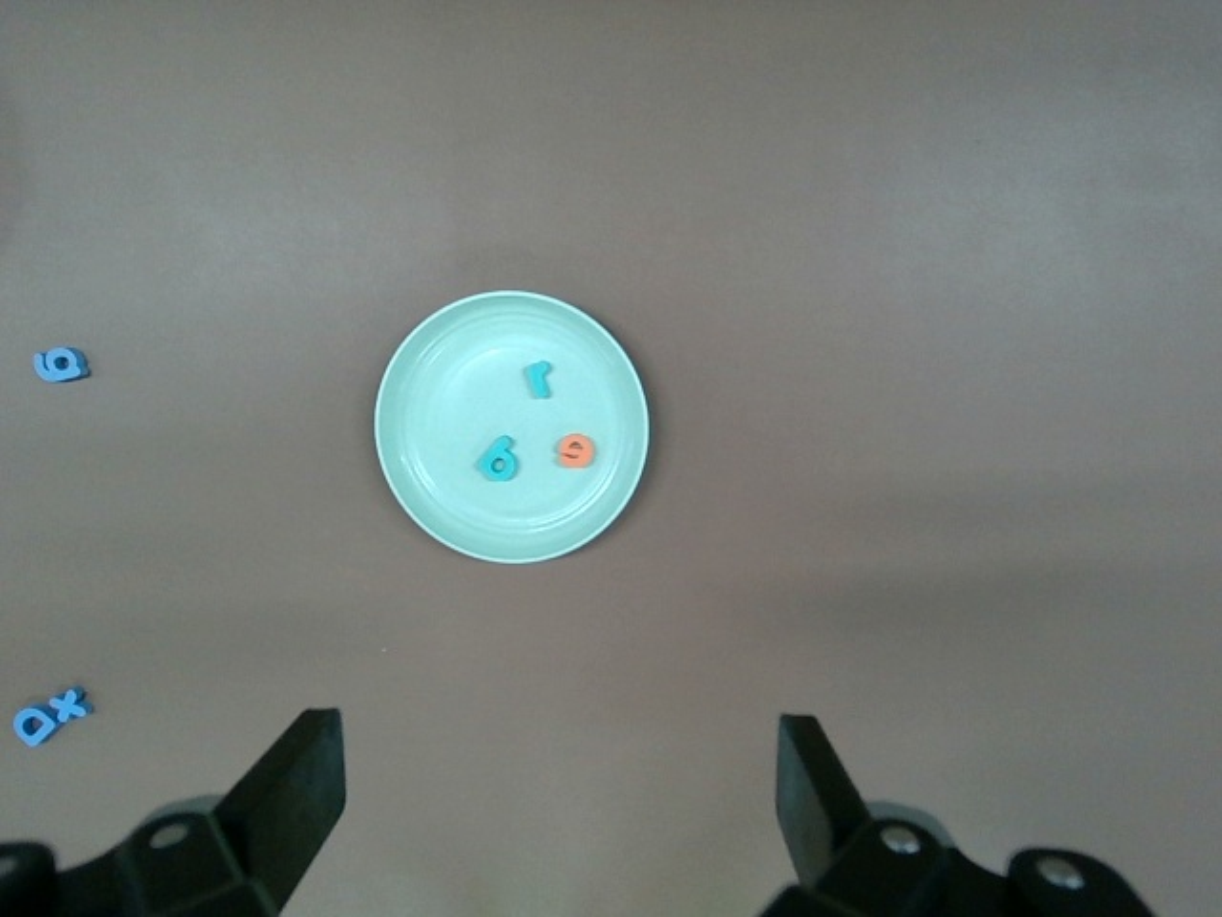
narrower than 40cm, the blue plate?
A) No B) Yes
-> B)
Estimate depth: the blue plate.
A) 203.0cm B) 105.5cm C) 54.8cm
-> C)
